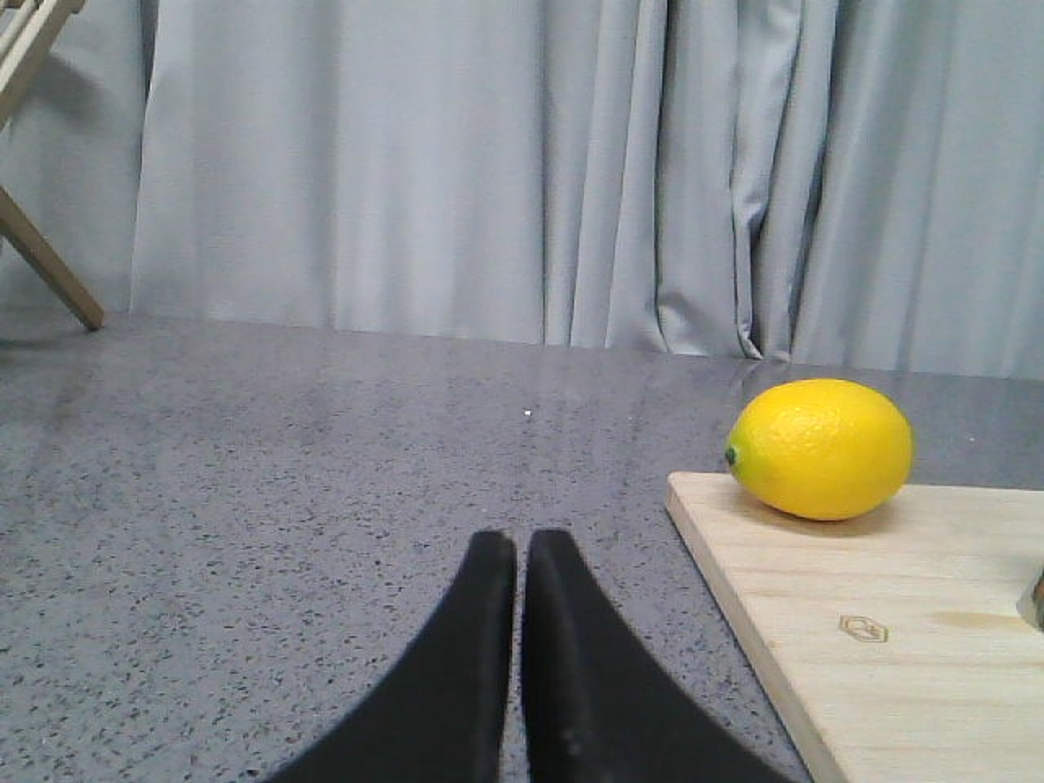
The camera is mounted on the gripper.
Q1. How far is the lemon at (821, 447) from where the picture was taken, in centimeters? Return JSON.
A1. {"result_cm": 35.6}

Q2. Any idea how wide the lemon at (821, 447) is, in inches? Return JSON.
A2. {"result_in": 3.3}

